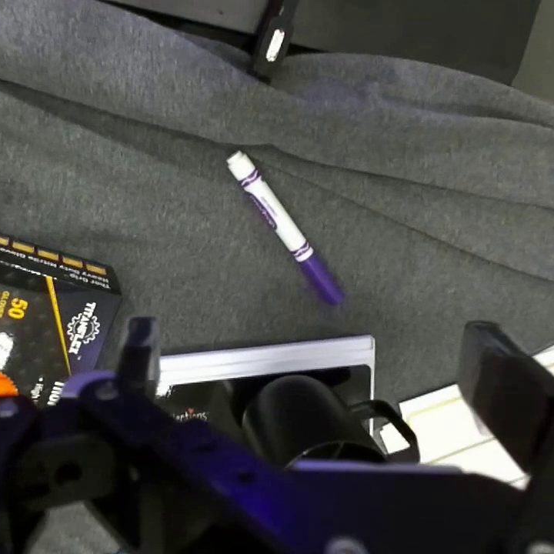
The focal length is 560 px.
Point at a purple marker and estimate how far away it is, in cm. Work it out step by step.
Location: (242, 168)
Edge pixels: (232, 154), (339, 302)
Size in the image = √((339 - 232)² + (302 - 154)²) = 183 px
True size ≈ 13.8 cm
Distance from the camera = focal length × true size / size in the image = 560 × 13.8 / 183 = 42.2 cm
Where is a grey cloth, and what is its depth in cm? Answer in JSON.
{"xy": [488, 206], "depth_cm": 43.6}
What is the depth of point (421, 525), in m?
0.084
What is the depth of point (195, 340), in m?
0.438
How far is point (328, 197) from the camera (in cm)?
42.1
